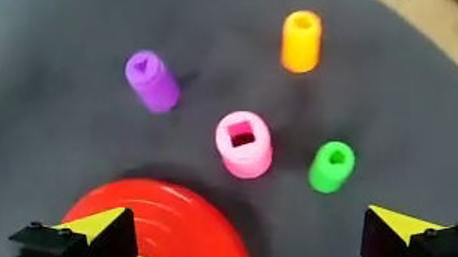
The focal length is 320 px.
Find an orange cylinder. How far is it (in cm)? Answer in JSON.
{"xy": [301, 41], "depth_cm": 25.8}
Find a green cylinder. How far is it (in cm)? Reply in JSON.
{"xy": [331, 167], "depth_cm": 20.8}
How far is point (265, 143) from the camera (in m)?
0.21
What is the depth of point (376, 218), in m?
0.10
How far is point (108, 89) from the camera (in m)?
0.29
